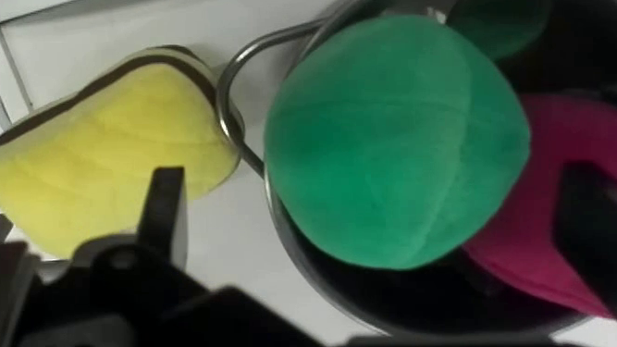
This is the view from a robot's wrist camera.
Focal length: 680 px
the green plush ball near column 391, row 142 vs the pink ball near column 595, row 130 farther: the pink ball
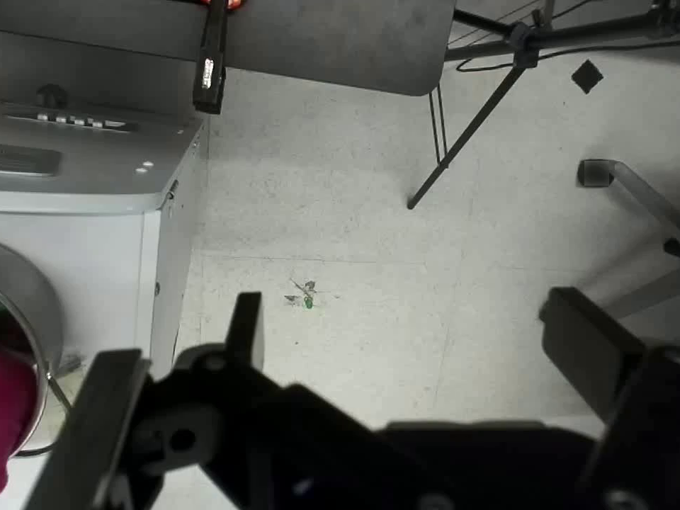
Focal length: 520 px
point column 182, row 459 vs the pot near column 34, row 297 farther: the pot near column 34, row 297
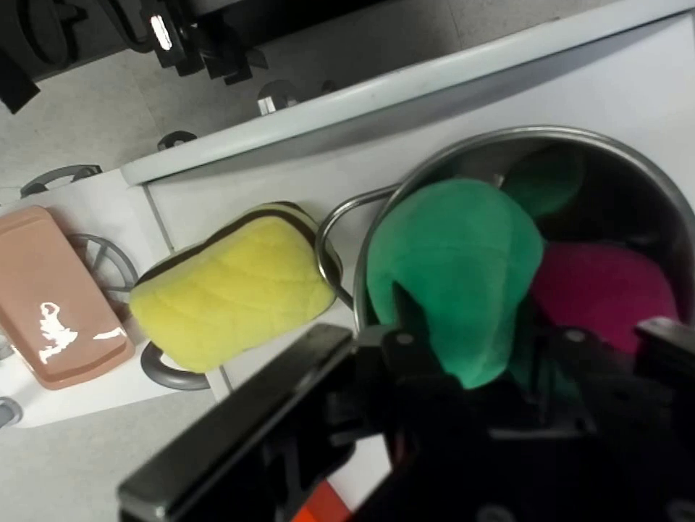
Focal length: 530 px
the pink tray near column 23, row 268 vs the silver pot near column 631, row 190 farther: the pink tray
